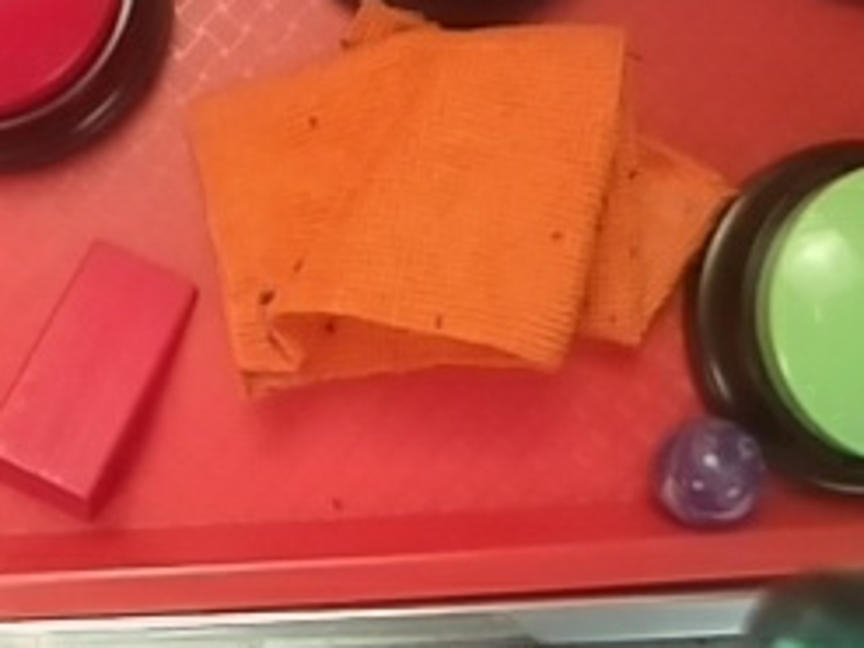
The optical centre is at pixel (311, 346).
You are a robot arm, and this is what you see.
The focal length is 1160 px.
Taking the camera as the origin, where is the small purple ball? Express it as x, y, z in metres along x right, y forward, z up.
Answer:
(0.096, 0.278, -0.031)
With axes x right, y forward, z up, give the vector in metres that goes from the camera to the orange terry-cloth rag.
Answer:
(0.028, 0.254, 0.032)
